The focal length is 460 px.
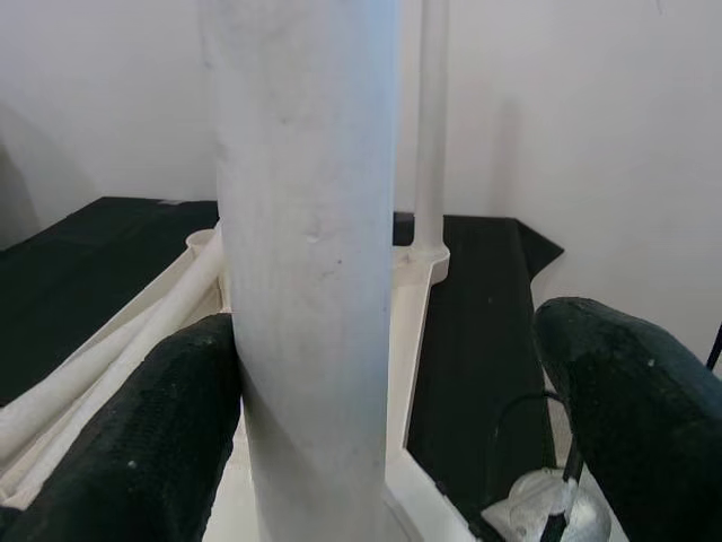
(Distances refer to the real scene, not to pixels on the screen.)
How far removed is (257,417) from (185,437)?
0.075 feet

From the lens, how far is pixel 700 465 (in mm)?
58

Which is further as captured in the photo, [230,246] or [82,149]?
[82,149]

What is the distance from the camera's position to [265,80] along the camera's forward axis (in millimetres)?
67

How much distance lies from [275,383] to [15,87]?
971 millimetres

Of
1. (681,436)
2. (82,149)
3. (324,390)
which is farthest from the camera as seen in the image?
(82,149)

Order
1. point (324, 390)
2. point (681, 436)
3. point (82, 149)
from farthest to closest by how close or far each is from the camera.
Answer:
point (82, 149), point (324, 390), point (681, 436)

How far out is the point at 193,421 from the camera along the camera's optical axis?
70mm

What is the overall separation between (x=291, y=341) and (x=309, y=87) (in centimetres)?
4.1

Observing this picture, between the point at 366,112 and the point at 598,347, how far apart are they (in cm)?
5.4

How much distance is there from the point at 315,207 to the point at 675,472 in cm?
6.2

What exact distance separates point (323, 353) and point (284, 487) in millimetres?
32

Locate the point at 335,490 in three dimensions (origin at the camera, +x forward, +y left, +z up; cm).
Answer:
(9.0, 0.6, -4.3)

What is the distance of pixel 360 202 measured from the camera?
0.07m

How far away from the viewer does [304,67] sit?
66 mm

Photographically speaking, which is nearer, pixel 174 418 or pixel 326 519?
pixel 174 418

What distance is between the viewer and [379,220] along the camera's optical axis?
0.08 meters

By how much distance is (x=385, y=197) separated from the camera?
79 millimetres

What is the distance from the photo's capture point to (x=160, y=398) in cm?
6.7

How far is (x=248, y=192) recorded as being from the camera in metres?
0.07

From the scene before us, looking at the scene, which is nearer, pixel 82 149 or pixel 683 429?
pixel 683 429

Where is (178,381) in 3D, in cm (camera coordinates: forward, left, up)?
(7.1, 2.9, -1.7)

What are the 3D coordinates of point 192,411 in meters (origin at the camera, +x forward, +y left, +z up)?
(0.070, 0.026, -0.021)
